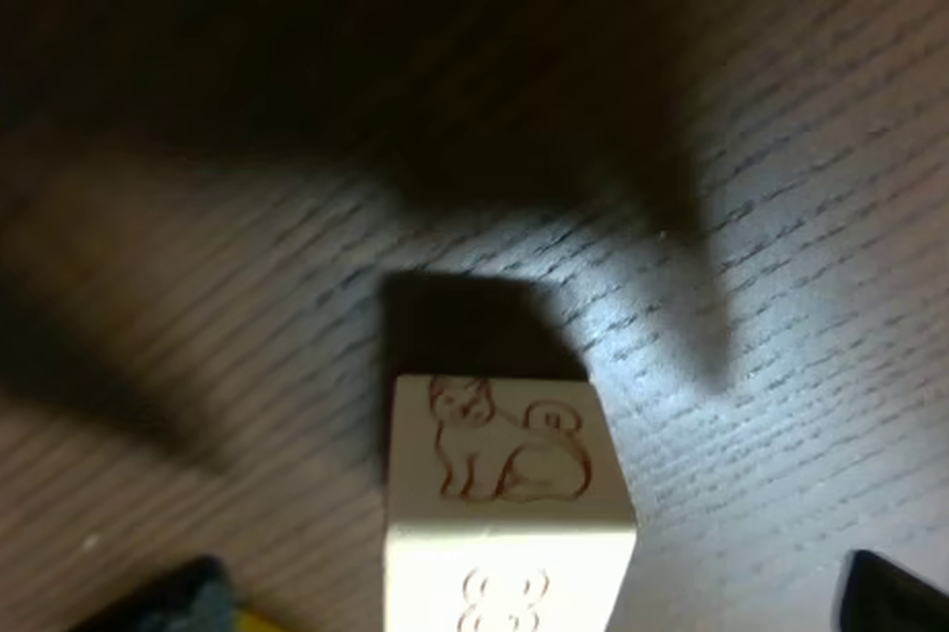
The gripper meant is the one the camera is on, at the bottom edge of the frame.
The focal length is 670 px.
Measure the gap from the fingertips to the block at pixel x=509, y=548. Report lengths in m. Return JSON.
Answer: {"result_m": 0.021}
